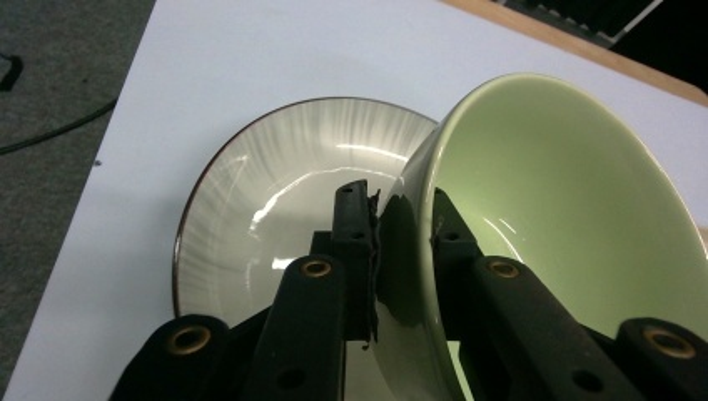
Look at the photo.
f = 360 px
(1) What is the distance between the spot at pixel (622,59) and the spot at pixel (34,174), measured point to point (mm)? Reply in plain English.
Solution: Straight-line distance, the spot at pixel (622,59) to the spot at pixel (34,174): 1054 mm.
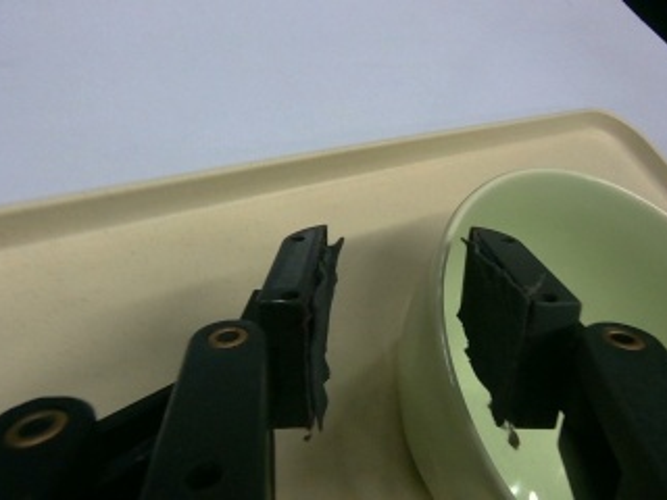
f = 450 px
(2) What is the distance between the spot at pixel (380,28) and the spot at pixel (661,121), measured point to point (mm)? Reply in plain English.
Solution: Straight-line distance, the spot at pixel (380,28) to the spot at pixel (661,121): 234 mm.
